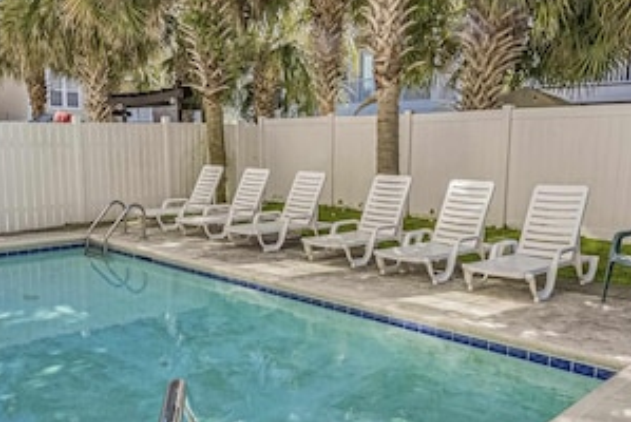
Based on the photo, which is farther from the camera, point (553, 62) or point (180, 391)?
point (553, 62)

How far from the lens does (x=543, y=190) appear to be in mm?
7384

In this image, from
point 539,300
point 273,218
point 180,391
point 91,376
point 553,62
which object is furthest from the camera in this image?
point 553,62

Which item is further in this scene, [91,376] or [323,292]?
[323,292]

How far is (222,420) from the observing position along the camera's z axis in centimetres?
427

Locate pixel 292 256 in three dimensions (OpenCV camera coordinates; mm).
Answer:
(-357, 651, 8762)

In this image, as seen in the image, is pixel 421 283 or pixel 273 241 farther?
pixel 273 241

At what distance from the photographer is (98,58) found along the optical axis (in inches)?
571

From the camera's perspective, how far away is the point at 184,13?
35.6 ft

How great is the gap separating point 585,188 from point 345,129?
5.79m

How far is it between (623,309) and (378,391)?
9.08 feet

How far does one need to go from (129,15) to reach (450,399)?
874 cm

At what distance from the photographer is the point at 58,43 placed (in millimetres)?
14137

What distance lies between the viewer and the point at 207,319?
21.4 ft

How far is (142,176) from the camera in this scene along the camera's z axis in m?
12.5

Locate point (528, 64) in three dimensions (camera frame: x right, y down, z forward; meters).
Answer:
(3.97, -2.74, 12.54)

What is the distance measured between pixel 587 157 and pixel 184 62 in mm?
9642

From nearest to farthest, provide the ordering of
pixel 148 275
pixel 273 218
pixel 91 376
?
1. pixel 91 376
2. pixel 148 275
3. pixel 273 218

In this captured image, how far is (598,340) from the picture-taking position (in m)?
5.11

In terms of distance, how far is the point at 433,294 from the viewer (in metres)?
6.68

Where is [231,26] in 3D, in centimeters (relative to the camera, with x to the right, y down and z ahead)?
(-152, -320, 1112)

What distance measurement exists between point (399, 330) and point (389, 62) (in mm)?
4424

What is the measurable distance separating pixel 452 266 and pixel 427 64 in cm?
713
